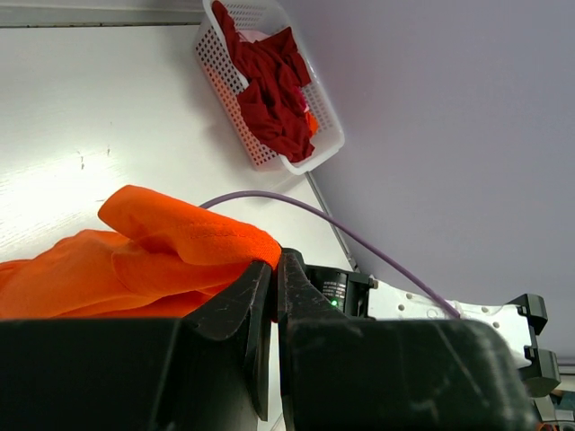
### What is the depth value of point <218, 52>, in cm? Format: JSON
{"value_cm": 61.1}

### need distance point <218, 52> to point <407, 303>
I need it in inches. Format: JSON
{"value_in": 20.2}

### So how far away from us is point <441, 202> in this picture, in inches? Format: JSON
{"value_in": 30.4}

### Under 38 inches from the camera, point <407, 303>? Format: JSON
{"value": true}

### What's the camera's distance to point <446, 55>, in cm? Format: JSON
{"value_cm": 65.1}

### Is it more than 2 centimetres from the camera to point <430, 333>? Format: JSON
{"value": true}

